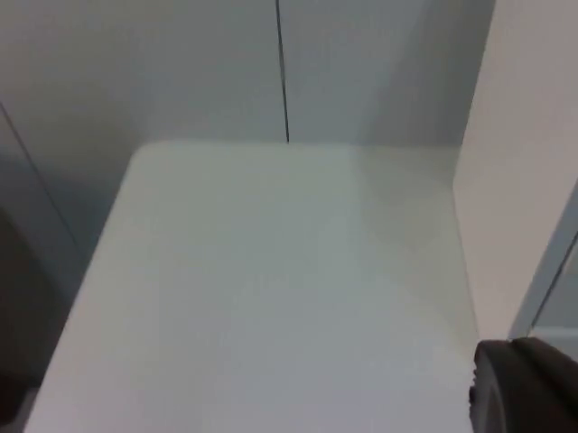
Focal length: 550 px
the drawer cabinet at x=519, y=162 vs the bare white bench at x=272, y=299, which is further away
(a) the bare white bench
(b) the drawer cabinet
a

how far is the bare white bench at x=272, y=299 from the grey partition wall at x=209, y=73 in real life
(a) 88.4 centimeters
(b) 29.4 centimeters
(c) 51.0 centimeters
b

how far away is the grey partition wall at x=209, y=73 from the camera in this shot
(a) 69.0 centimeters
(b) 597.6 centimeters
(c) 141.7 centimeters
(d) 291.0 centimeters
a

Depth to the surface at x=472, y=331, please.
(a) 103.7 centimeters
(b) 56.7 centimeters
b

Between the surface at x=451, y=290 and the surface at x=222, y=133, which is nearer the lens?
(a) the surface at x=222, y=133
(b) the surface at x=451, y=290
b

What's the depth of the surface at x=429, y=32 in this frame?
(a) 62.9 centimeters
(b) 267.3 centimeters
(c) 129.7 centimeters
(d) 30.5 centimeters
a

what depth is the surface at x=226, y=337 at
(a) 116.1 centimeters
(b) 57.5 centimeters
b

